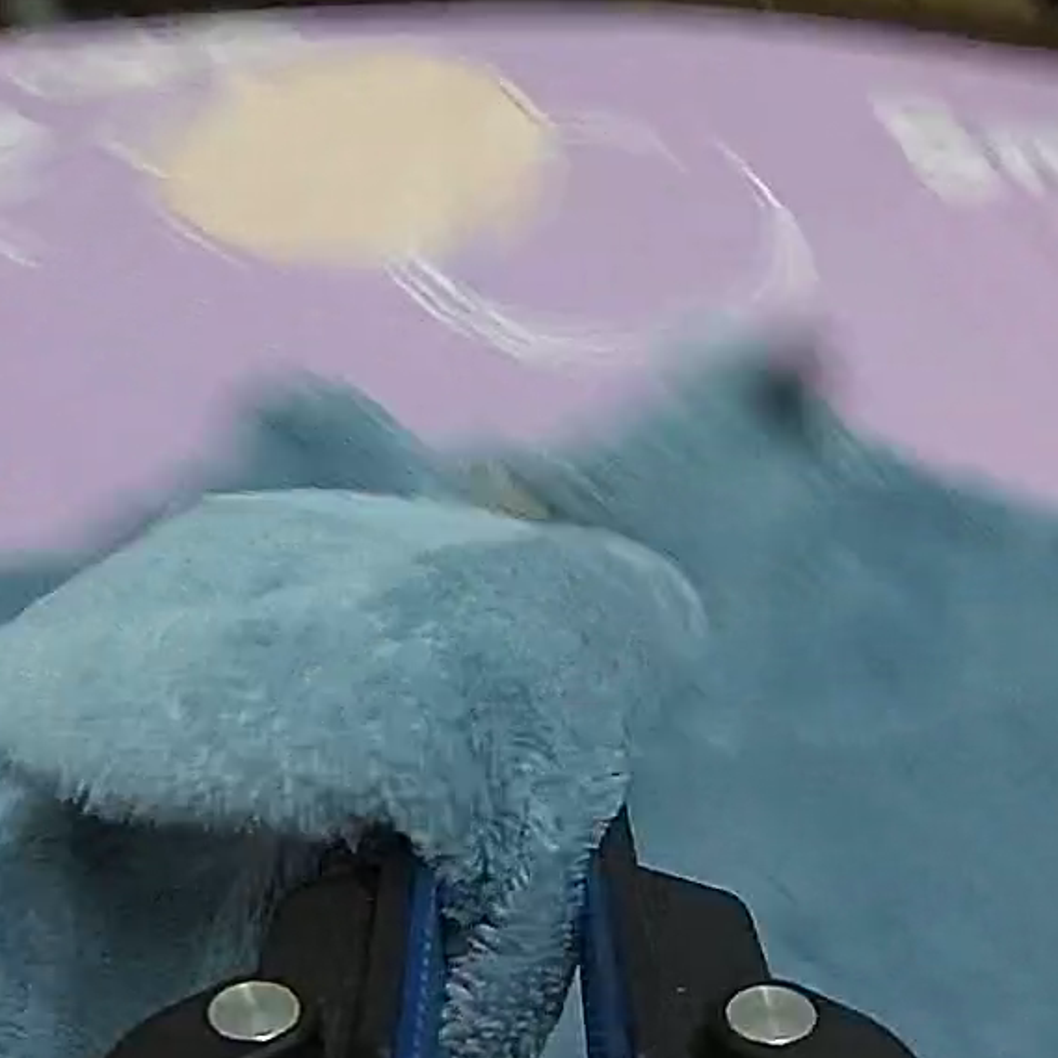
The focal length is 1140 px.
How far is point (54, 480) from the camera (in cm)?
30.3
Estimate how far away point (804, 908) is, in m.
0.20
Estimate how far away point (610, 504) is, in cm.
26.7
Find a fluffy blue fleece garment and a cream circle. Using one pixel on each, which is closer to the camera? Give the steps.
Fluffy blue fleece garment: pixel (965, 727), depth ≈ 23.9 cm
Cream circle: pixel (354, 160), depth ≈ 43.0 cm
Comparison: 23.9 < 43.0
Answer: fluffy blue fleece garment
